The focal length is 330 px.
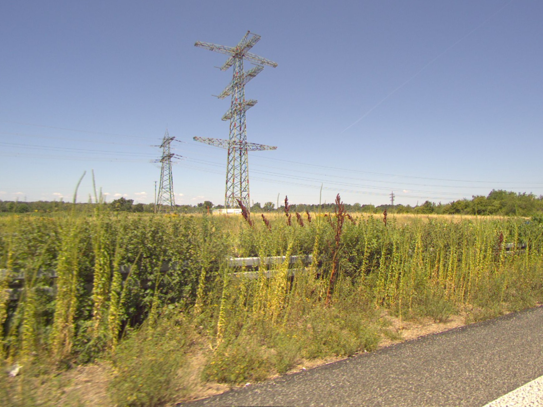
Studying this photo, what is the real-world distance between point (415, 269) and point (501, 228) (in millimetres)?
2568

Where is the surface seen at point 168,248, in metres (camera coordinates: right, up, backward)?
(-1.26, -0.53, -4.05)

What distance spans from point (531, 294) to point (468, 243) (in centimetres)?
163

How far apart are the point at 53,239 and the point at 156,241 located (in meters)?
1.10

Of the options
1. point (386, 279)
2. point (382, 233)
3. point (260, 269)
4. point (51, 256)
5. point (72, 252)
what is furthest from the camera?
point (382, 233)

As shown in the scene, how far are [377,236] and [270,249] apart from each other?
1866 millimetres

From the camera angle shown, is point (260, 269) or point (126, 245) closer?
point (126, 245)

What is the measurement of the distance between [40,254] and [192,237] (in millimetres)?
1677

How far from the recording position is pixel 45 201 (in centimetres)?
308

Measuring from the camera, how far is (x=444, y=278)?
18.5 feet

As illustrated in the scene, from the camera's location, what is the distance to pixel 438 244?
5801mm

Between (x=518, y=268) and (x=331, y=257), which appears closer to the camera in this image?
(x=331, y=257)

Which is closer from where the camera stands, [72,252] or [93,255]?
[72,252]

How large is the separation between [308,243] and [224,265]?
1715 millimetres

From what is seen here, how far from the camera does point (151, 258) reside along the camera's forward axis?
3.84 meters

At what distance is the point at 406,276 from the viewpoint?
5.45m

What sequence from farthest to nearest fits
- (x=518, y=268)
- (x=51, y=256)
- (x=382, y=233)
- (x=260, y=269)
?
(x=518, y=268)
(x=382, y=233)
(x=260, y=269)
(x=51, y=256)

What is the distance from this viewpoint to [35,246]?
3.82m

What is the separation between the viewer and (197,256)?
388 centimetres

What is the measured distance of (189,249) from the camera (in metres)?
4.13

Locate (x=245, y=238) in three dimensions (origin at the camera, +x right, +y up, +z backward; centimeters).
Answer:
(-38, -49, -475)

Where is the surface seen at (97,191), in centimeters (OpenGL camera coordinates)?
(-189, 12, -356)

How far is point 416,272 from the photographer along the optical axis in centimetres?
558
